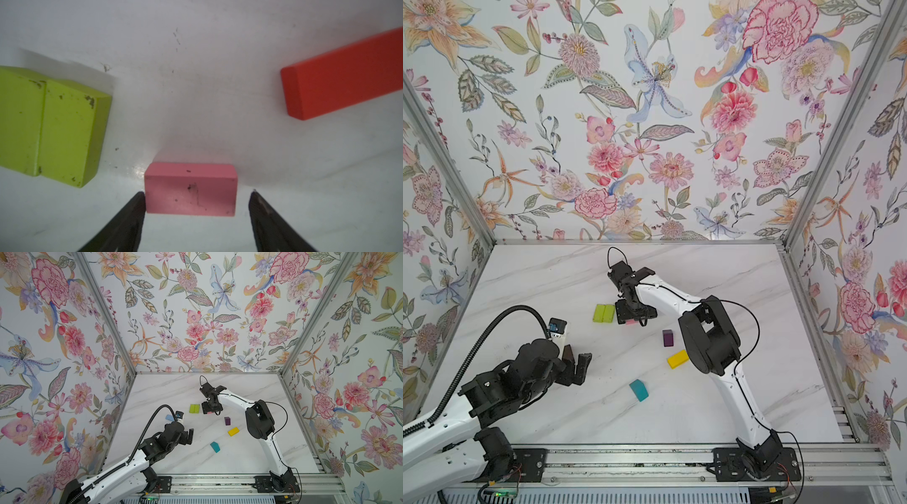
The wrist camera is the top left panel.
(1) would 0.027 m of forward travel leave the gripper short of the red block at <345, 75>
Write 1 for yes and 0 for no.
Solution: 0
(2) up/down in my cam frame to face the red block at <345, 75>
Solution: Up
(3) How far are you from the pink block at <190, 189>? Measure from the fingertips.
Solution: 0.012 m
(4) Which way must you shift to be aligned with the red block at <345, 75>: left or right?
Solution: Right
